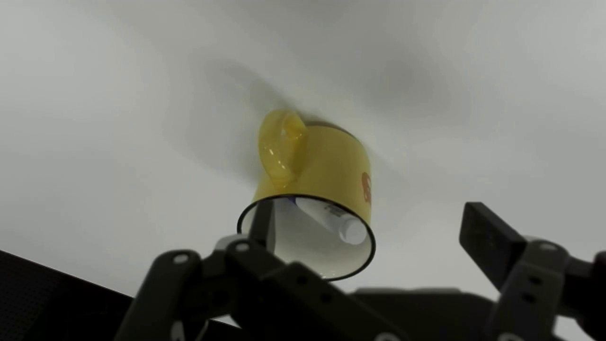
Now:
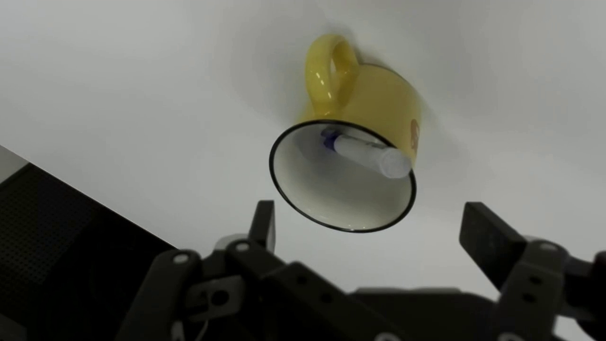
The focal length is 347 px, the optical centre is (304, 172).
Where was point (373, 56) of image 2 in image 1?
[319, 117]
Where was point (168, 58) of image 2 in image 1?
[121, 135]
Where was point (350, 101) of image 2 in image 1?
[304, 169]
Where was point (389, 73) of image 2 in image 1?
[335, 130]
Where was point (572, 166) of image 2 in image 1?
[505, 189]
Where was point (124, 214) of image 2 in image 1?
[91, 282]
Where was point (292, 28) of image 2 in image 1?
[240, 100]
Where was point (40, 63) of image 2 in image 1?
out of view
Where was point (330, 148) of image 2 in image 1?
[292, 201]
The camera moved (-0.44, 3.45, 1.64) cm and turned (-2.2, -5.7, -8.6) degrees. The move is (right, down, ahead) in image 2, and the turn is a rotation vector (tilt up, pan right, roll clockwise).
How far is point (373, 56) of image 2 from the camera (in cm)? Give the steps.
Same point in image 1: (319, 117)
Lens distortion: small
Without the rotation = (319, 117) rotated by (2.2, 5.7, 8.6) degrees = (363, 108)
Parallax in y = 108 − 56 = 52 px
Pixels from centre = 108 − 172 = -64 px
Depth = (focal length × move down − pixels from centre × move ahead) / parallax = (347 × 3.45 − (-64) × 1.64) / 52 = (1197.15 − (-104.96)) / 52 = 1302.11 / 52 = 25.0 cm
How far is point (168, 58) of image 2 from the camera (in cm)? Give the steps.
Same point in image 1: (121, 135)
Lens distortion: small
Without the rotation = (121, 135) rotated by (2.2, 5.7, 8.6) degrees = (170, 100)
Parallax in y = 100 − 58 = 42 px
Pixels from centre = 100 − 172 = -72 px
Depth = (focal length × move down − pixels from centre × move ahead) / parallax = (347 × 3.45 − (-72) × 1.64) / 42 = (1197.15 − (-118.08)) / 42 = 1315.23 / 42 = 31.3 cm
